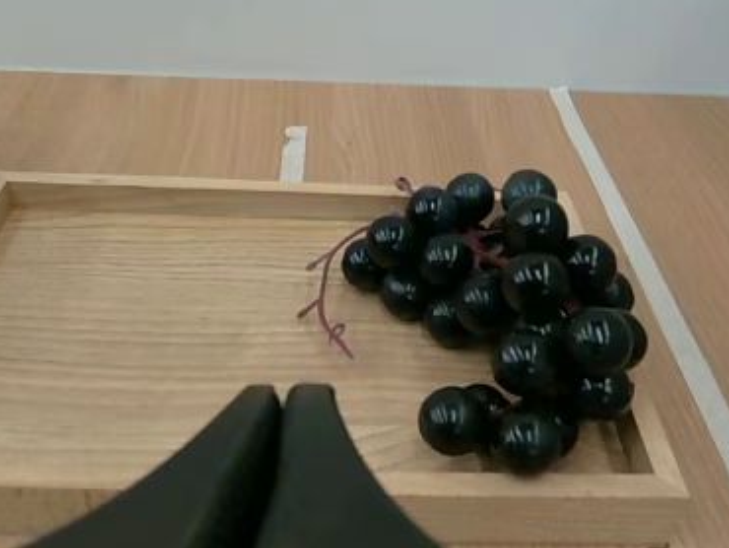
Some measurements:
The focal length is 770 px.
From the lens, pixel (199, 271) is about 32.0 centimetres away.
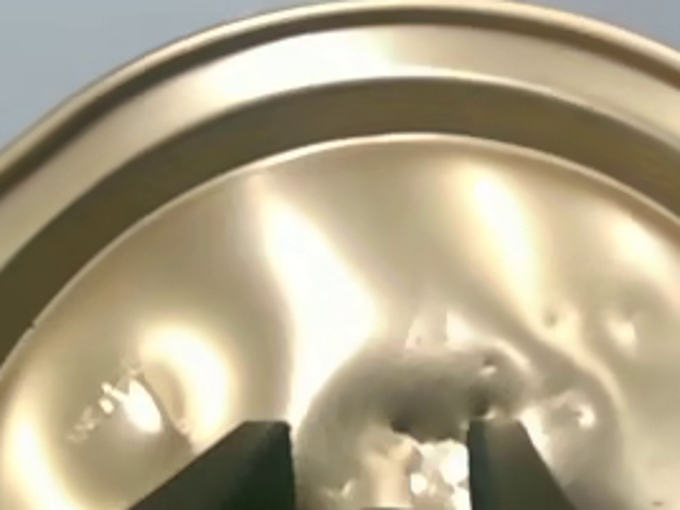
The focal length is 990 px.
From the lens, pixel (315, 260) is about 15.6 centimetres away.
